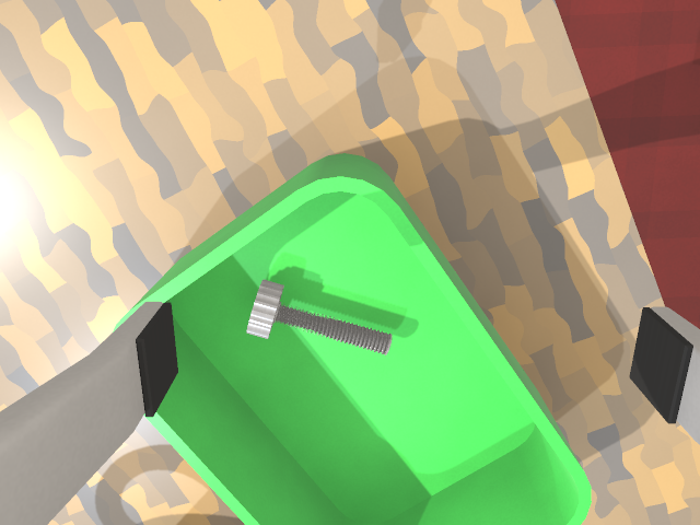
(1) If you measured from the camera, would the surface at (399, 65) or the tray seen at (345, 403) be closer?
Solution: the surface at (399, 65)
(2) If you measured from the camera, would the surface at (447, 467) or the surface at (186, 165) be closer?
Solution: the surface at (186, 165)
(3) If you measured from the camera, would the bolt seen at (339, 330) or the surface at (163, 476) be closer?
Solution: the bolt seen at (339, 330)
(4) Let me know the depth of the surface at (485, 360). Round it.
Solution: approx. 9 in
(5) Can you estimate how far the tray seen at (345, 403) is from the surface at (177, 208)? Round it.
Solution: approx. 4 in
(6) Estimate the camera's range to the surface at (177, 208). Round it.
Solution: approx. 8 in
(7) Estimate how far from the lens the surface at (377, 419) is. Round it.
Solution: approx. 9 in
